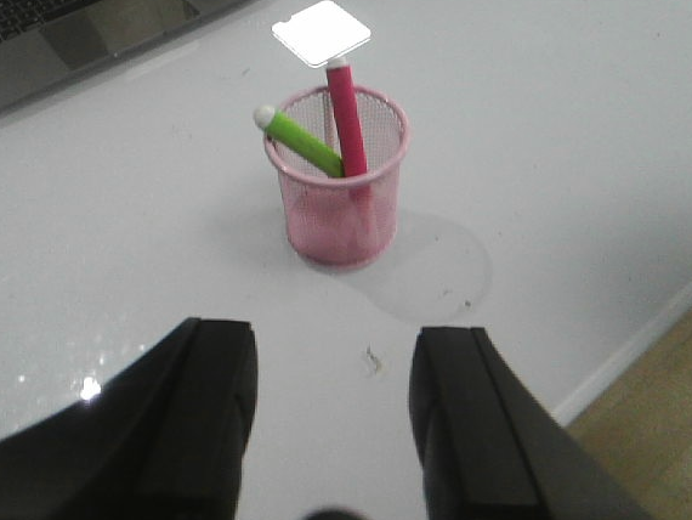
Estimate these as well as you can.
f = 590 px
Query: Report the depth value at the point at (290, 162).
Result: ~14.7 in
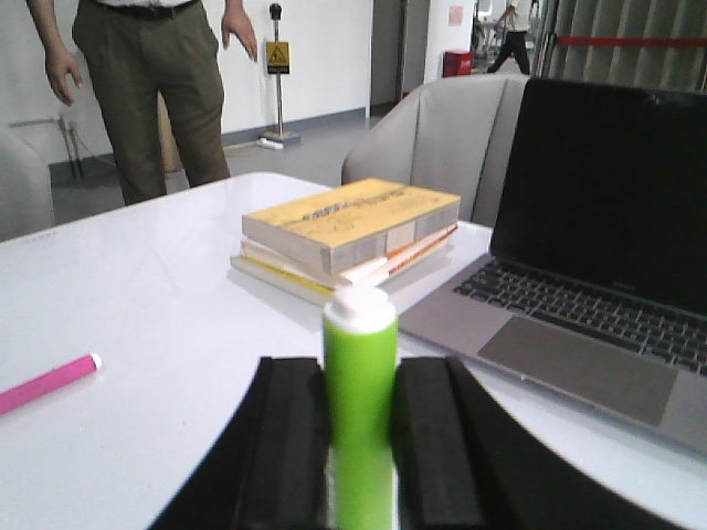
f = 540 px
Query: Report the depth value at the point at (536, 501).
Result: ~2.8 in
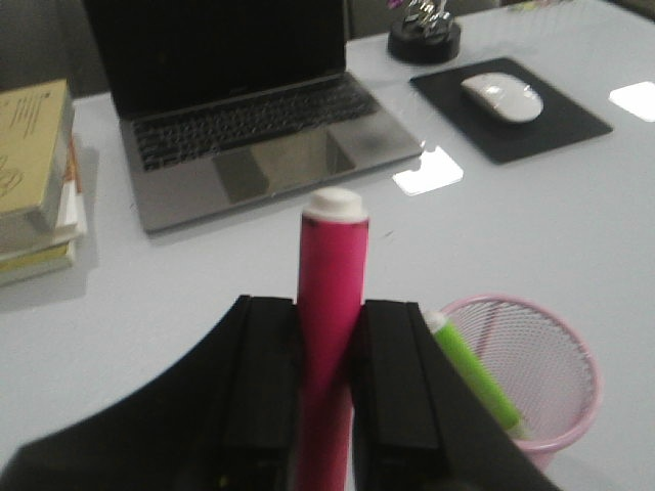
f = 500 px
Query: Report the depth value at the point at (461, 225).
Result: ~18.9 in
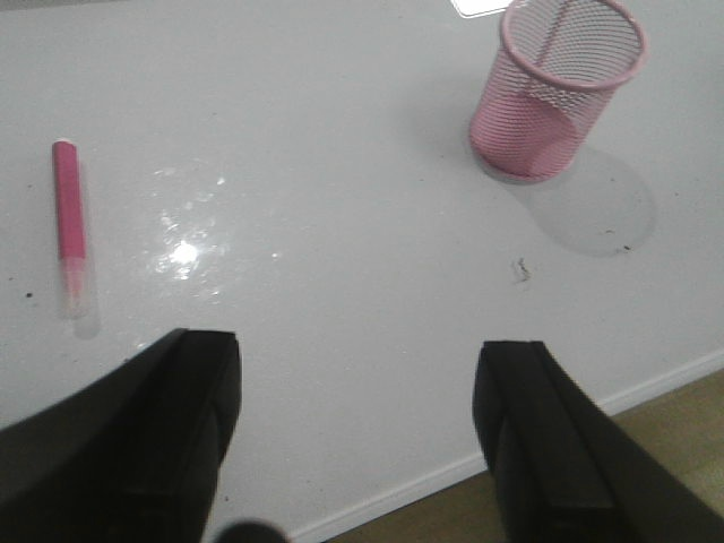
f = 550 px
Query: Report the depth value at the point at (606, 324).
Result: ~13.9 in
